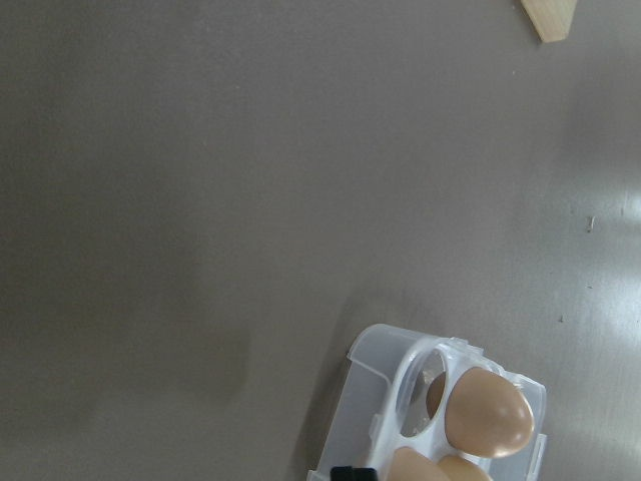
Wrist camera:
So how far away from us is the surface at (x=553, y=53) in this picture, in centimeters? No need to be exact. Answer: 35 centimeters, roughly.
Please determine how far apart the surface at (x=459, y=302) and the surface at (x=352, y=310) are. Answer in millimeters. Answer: Just about 102 millimeters.
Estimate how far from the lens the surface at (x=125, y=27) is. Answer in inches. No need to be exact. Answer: Roughly 5 inches from the viewpoint.
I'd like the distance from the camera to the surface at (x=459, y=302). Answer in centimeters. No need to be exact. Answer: I'd say 29 centimeters.
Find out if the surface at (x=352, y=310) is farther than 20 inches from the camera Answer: no
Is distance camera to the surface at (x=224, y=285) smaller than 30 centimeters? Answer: yes
